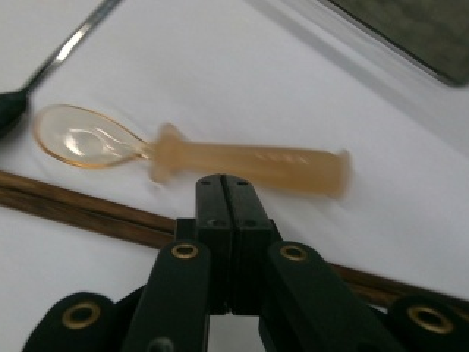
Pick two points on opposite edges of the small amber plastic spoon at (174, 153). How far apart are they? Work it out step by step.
Physical size ≈ 13.9 cm
Endpoints: (34, 130), (347, 182)
Size in the image = √((347 - 34)² + (182 - 130)²) = 317 px
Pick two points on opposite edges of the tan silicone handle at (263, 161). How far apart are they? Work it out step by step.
Physical size ≈ 7.8 cm
Endpoints: (154, 152), (348, 168)
Size in the image = √((348 - 154)² + (168 - 152)²) = 195 px
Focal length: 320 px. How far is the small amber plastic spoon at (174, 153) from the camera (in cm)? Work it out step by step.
Depth = focal length · physical size / size in the image = 320 · 13.9 / 317 = 14.0 cm
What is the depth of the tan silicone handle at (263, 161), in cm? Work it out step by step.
Depth = focal length · physical size / size in the image = 320 · 7.8 / 195 = 12.8 cm
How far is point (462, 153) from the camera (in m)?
0.143
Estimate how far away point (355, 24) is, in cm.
17.3
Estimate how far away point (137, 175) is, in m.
0.139
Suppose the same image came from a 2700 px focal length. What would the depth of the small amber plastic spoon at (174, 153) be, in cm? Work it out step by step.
Depth = focal length · physical size / size in the image = 2700 · 13.9 / 317 = 118.4 cm
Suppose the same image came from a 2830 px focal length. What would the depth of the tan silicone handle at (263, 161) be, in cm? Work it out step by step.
Depth = focal length · physical size / size in the image = 2830 · 7.8 / 195 = 113.2 cm
